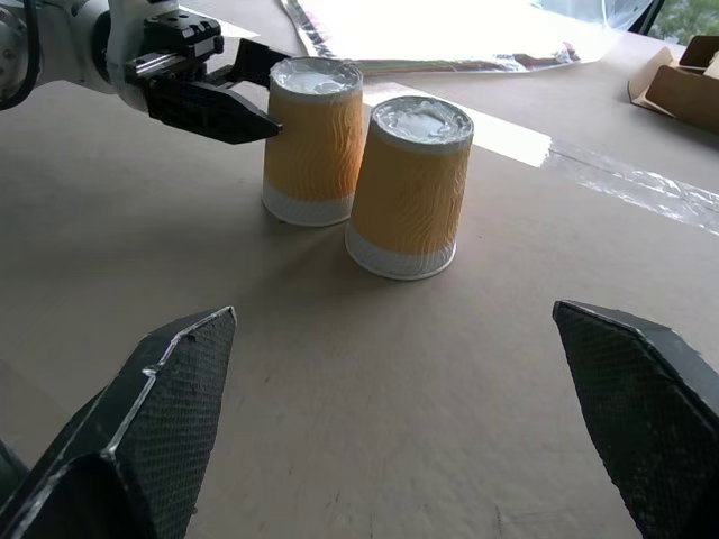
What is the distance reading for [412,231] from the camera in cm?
25.0

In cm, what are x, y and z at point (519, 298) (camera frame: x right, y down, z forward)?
(9.9, 1.7, 26.8)

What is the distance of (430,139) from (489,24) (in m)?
0.397

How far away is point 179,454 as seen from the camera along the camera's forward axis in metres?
0.071

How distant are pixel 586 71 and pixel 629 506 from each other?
0.564 m

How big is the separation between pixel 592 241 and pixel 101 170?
362mm

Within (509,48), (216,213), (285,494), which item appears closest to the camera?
(285,494)

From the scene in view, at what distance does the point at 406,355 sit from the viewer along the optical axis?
9.29 inches

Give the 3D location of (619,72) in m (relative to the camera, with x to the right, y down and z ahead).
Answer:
(0.311, -0.233, 0.515)

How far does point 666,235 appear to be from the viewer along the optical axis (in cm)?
31.5

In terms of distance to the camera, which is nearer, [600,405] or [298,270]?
[600,405]

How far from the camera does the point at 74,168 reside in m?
0.331

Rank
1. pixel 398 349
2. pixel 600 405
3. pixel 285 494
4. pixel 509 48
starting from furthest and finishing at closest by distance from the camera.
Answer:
pixel 509 48 → pixel 398 349 → pixel 285 494 → pixel 600 405

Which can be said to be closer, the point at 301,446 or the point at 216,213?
the point at 301,446

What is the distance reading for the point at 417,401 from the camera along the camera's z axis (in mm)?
218

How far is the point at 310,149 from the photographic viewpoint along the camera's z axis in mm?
264

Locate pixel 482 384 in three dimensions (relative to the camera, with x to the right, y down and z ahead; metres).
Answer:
(0.065, 0.059, 0.226)

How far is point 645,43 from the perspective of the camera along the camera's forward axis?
23.75 inches

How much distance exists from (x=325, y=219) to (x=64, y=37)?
196 millimetres

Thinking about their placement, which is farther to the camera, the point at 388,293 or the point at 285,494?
the point at 388,293

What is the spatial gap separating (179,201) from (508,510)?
0.897ft

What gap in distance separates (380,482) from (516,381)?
0.089 m

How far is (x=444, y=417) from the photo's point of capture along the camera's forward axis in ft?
0.700
